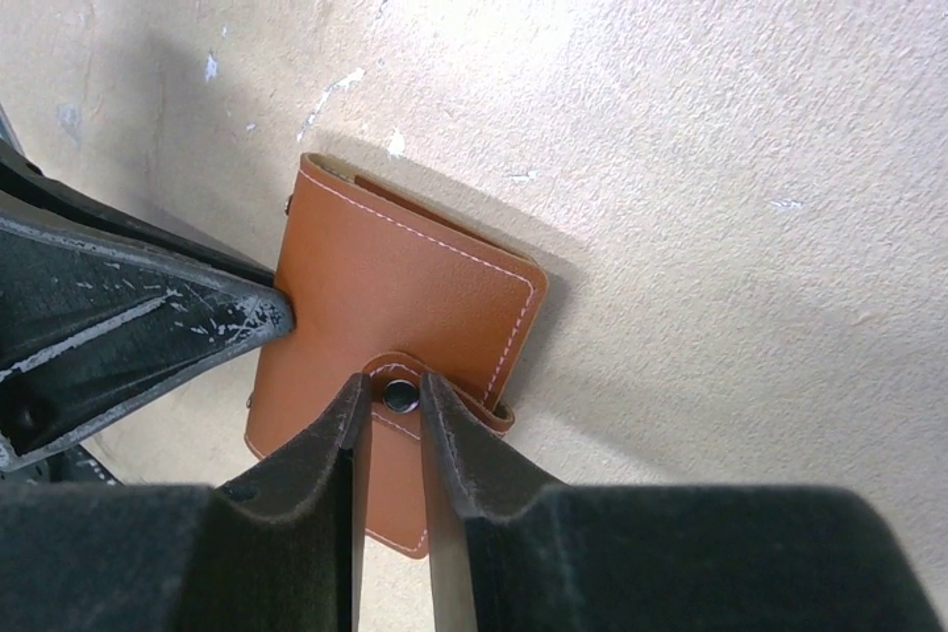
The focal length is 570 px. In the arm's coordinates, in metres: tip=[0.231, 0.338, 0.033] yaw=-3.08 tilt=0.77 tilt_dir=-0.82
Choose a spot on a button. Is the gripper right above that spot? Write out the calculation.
Button: pixel (399, 395)
Spot straight below the gripper: (402, 378)
Gap right in the picture ≈ 0.000 m
Gap up in the picture ≈ -0.005 m
Picture right, in the arm's axes = (cos(yaw), sin(yaw)) = (cos(-3.08), sin(-3.08)) = (-0.998, -0.062)
Picture up, in the arm's axes = (-sin(yaw), cos(yaw)) = (0.062, -0.998)
Move = gap right × picture right + gap up × picture up = 0.000 × (-0.998, -0.062) + (-0.005) × (0.062, -0.998) = (0.000, 0.005) m
New position = tip + move = (0.231, 0.338) + (0.000, 0.005) = (0.231, 0.343) m
Length of the move = √(0.000² + 0.005²) = 0.005 m
Lined up (within 0.02 m)? 0.005 < 0.02, so yes
